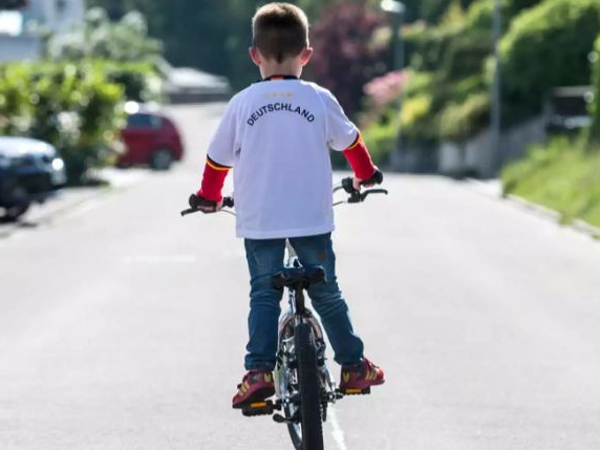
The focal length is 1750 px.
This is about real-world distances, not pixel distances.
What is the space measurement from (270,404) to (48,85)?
28.4 metres

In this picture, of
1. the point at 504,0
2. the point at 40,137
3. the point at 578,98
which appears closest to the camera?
the point at 40,137

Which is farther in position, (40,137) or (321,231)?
(40,137)

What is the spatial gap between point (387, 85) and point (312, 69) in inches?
551

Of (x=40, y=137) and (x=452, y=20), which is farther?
(x=452, y=20)

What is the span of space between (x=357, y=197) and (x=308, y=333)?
814 mm

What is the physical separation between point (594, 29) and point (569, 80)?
1448mm

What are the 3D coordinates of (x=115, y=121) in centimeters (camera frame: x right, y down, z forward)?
(-396, -223, 3772)

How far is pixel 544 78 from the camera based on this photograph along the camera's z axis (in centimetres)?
4576

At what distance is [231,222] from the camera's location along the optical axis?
960 inches

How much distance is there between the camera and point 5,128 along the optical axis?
3017cm

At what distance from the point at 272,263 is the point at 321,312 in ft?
1.02

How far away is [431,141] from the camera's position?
184 feet

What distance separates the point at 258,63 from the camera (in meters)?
6.59

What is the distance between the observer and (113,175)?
144 feet

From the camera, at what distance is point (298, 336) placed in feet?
20.5

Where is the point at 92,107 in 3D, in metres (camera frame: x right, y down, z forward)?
(-4.27, -2.42, 36.13)

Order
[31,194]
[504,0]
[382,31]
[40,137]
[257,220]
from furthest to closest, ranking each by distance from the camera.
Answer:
1. [382,31]
2. [504,0]
3. [40,137]
4. [31,194]
5. [257,220]

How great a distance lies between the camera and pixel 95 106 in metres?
36.1

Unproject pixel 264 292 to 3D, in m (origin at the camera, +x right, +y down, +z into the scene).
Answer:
(-0.13, 0.25, 6.66)

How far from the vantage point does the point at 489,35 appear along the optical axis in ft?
187

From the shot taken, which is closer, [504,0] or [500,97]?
[500,97]

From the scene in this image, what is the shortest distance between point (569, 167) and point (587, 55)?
1474 centimetres
